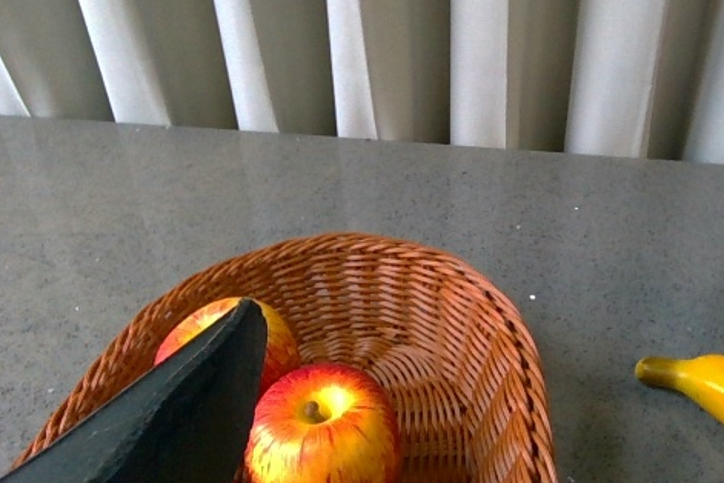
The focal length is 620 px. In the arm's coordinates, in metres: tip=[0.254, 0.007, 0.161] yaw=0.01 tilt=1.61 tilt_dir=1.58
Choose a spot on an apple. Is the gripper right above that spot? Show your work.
Apple: at (322, 453)
Where the gripper would land: below the image
Error right in the image ≈ -0.059 m
Error up in the image ≈ 0.097 m
Image right, in the arm's axes = (cos(yaw), sin(yaw)) = (cos(0.01), sin(0.01)) = (1.000, 0.010)
Image up, in the arm's axes = (-sin(yaw), cos(yaw)) = (-0.010, 1.000)
Move = error right × image right + error up × image up = -0.059 × (1.000, 0.010) + 0.097 × (-0.010, 1.000) = (-0.060, 0.096) m
Target = tip + move = (0.254, 0.007) + (-0.060, 0.096) = (0.194, 0.103) m
Length of the move = √((-0.060)² + 0.096²) = 0.113 m
Lined up (within 0.02 m)? 0.113 ≥ 0.02, so no
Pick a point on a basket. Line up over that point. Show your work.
Basket: at (397, 308)
Where the gripper would land: below the image
Error right in the image ≈ -0.040 m
Error up in the image ≈ 0.243 m
Image right, in the arm's axes = (cos(yaw), sin(yaw)) = (cos(0.01), sin(0.01)) = (1.000, 0.010)
Image up, in the arm's axes = (-sin(yaw), cos(yaw)) = (-0.010, 1.000)
Move = error right × image right + error up × image up = -0.040 × (1.000, 0.010) + 0.243 × (-0.010, 1.000) = (-0.042, 0.243) m
Target = tip + move = (0.254, 0.007) + (-0.042, 0.243) = (0.212, 0.250) m
Length of the move = √((-0.042)² + 0.243²) = 0.247 m
Lined up already (within 0.02 m)? 0.247 ≥ 0.02, so no
